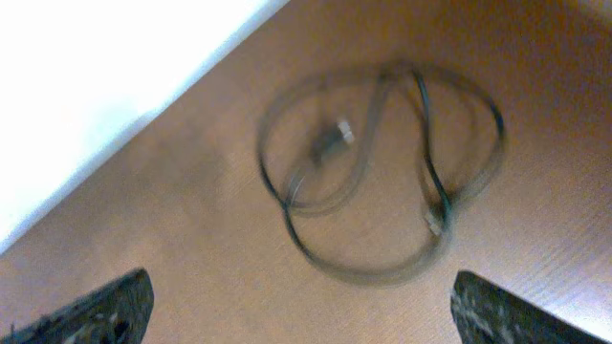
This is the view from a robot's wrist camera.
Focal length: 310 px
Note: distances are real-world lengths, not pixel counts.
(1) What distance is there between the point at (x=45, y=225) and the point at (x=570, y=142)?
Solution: 22.4 inches
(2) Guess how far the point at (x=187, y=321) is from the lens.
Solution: 12.3 inches
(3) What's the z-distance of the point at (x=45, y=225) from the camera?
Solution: 14.5 inches
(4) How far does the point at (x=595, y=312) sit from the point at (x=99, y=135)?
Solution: 20.3 inches
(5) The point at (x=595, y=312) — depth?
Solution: 9.9 inches
